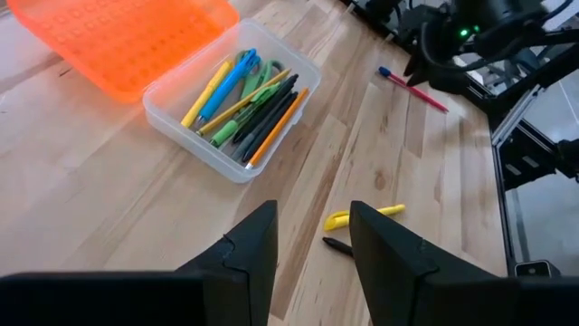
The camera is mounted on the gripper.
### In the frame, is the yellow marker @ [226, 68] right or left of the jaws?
Left.

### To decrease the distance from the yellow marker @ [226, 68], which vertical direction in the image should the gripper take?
Up.

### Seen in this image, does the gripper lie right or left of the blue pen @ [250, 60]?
Right.

